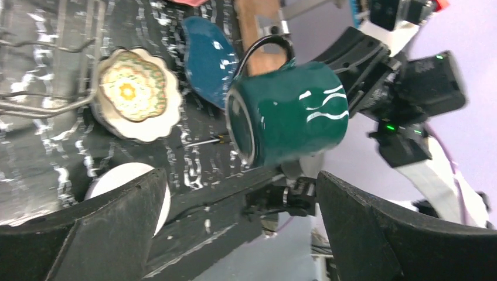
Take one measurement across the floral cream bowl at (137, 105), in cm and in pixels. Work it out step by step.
True size ≈ 13.2 cm
Edges: (132, 139), (144, 50)
Apparent size = √((144 - 132)² + (139 - 50)²) = 90 px
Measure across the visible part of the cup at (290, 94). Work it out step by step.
True size ≈ 10.6 cm
Edges: (225, 112), (340, 82)
Apparent size = √((340 - 225)² + (112 - 82)²) = 119 px
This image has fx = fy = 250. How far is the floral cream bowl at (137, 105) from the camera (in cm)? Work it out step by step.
Distance = focal length × true size / apparent size = 250 × 13.2 / 90 = 36.7 cm
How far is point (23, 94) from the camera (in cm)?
28.9
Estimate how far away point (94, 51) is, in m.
0.354
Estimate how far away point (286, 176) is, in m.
0.767
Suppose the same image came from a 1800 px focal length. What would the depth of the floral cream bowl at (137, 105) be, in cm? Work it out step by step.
Distance = focal length × true size / apparent size = 1800 × 13.2 / 90 = 264.0 cm
